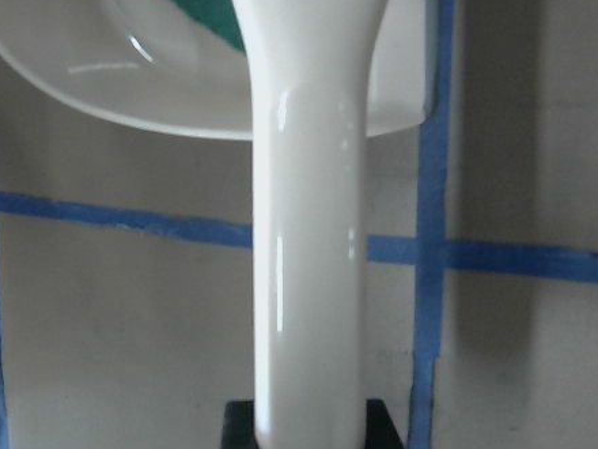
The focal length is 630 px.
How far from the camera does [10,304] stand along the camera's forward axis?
332mm

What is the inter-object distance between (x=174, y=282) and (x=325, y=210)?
0.16 meters

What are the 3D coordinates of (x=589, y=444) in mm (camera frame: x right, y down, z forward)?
(91, 69, 205)

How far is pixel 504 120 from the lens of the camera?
7.87 inches

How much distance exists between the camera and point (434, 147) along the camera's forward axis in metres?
0.21

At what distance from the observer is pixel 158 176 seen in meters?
0.27

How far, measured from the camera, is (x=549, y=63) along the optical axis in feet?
0.62

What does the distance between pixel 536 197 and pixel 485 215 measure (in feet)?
0.05

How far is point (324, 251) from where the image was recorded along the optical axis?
12.7 cm

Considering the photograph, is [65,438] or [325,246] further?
[65,438]

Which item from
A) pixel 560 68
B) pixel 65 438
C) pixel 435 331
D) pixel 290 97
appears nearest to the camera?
pixel 290 97

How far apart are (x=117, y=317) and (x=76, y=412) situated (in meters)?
0.06

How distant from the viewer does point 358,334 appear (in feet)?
0.43

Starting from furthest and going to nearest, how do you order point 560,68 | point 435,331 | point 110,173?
point 110,173 > point 435,331 > point 560,68

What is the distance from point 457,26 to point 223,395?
0.17 meters

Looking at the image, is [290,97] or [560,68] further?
[560,68]

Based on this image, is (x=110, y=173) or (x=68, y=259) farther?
(x=68, y=259)

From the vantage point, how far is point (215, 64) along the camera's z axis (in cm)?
23.3

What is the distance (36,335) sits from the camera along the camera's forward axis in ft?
1.07

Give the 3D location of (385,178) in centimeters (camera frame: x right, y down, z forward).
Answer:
(3.0, -1.6, 22.1)

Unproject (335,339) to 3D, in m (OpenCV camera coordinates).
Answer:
(0.007, 0.023, 0.128)

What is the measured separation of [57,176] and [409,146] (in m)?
0.18

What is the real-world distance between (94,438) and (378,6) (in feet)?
0.89
